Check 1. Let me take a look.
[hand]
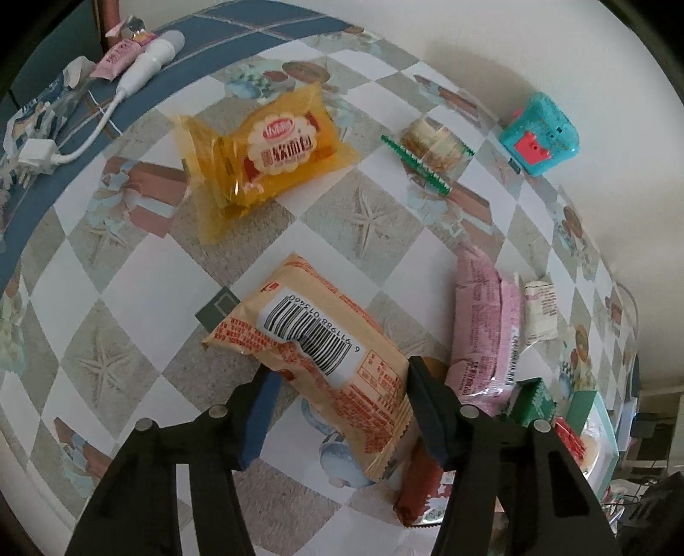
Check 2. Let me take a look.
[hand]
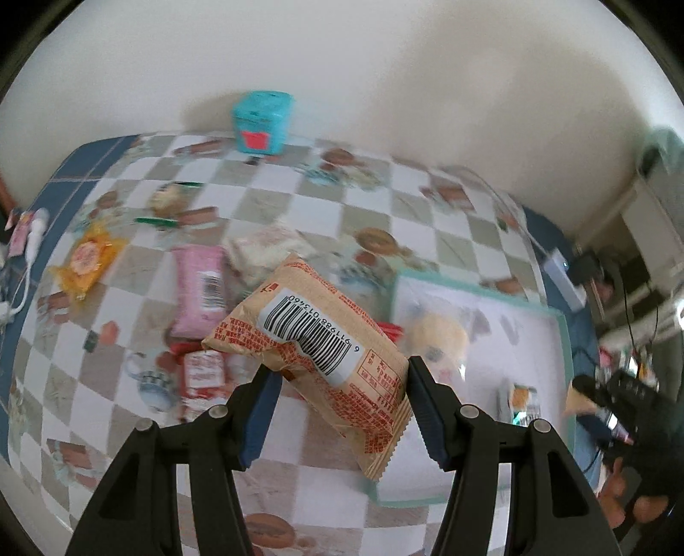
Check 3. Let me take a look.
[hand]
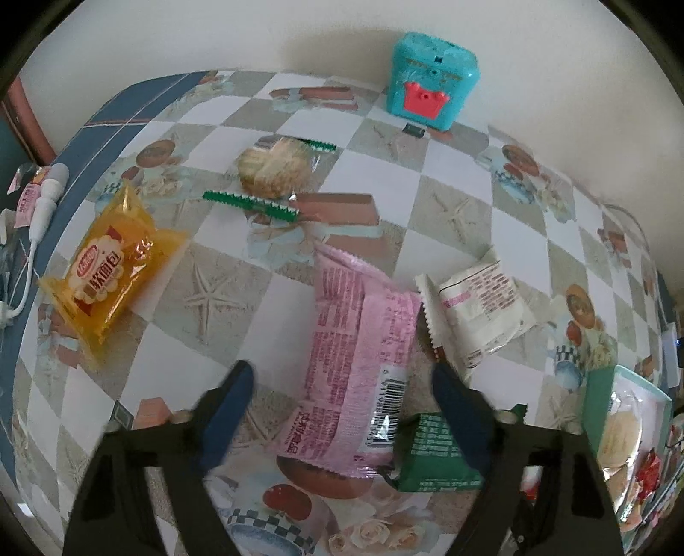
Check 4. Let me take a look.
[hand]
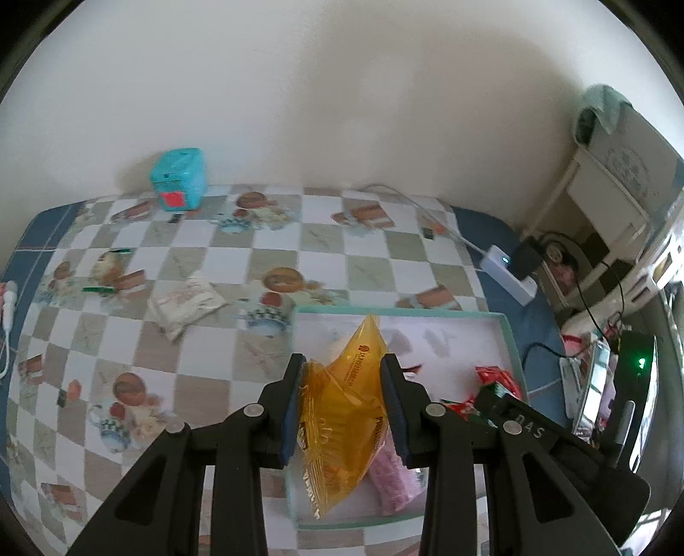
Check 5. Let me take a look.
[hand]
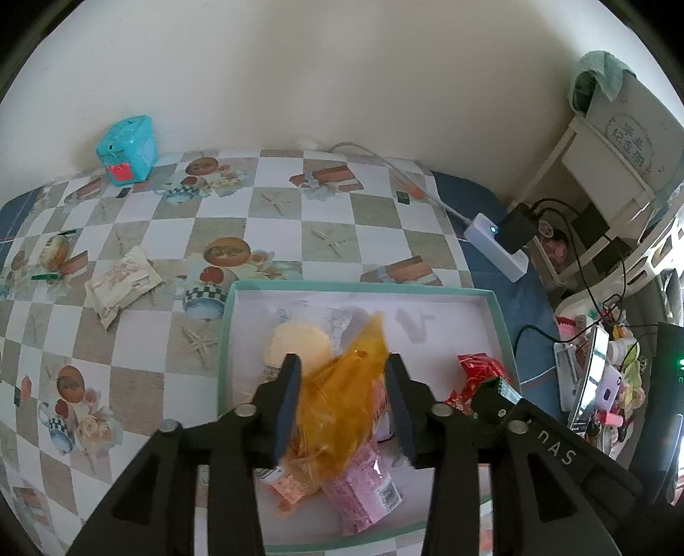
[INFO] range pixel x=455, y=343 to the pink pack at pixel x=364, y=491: 0.187 meters
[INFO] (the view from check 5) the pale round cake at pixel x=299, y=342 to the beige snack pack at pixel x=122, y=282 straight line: 0.198 meters
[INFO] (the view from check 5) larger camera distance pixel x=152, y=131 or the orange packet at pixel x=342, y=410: pixel x=152, y=131
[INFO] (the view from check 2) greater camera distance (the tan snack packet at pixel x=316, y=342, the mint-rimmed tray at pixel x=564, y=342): the mint-rimmed tray
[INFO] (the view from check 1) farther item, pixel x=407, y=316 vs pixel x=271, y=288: pixel x=407, y=316
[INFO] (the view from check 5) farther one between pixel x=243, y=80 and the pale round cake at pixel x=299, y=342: pixel x=243, y=80
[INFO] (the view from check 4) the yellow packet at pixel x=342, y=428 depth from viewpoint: 0.105 meters
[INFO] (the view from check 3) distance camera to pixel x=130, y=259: 0.115 meters
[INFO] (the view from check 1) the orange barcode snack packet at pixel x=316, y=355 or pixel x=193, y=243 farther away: pixel x=193, y=243
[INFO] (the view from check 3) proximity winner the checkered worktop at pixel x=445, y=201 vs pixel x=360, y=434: pixel x=360, y=434
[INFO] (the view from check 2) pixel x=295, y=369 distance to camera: 0.093 meters
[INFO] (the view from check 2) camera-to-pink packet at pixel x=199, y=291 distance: 0.211 meters
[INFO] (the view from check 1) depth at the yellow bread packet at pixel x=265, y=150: 0.112 meters
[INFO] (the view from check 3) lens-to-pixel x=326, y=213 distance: 0.168 meters
